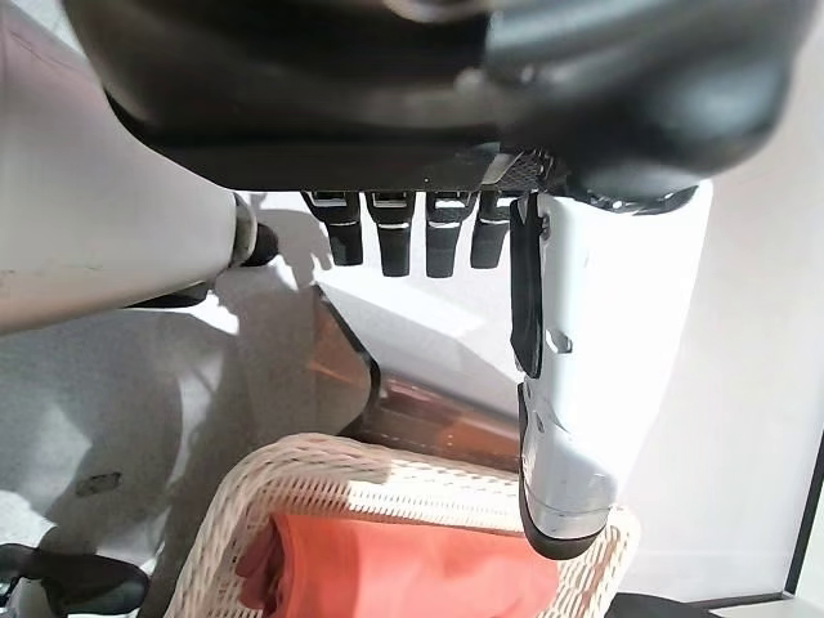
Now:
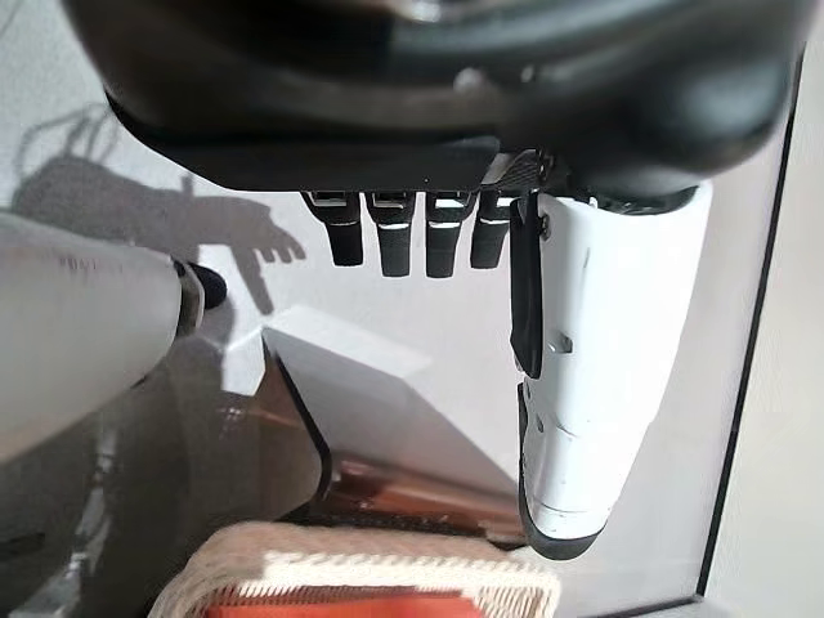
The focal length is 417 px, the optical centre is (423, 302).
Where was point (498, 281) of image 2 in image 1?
hidden
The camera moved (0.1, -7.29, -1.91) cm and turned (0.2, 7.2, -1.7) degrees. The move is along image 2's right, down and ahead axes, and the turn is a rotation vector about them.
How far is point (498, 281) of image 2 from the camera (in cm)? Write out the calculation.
In image 1: hidden, so can't triangulate
Depth by eye ≈ 92.2 cm
